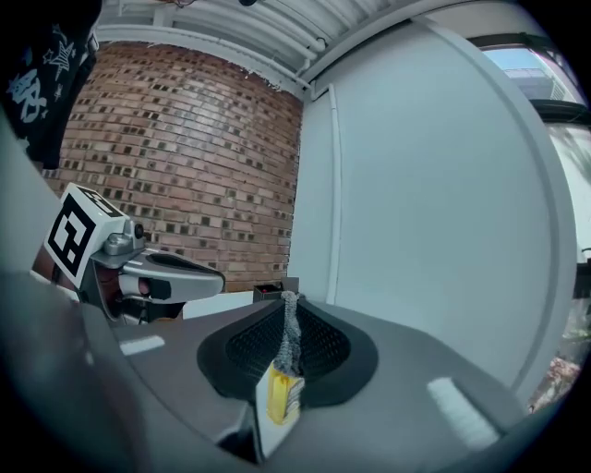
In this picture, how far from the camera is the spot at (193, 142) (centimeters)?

58.5

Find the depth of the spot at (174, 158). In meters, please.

0.536

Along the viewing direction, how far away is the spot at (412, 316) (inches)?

13.7

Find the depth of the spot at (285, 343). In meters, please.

0.095

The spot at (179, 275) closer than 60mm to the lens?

No.

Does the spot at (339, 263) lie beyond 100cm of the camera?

No.

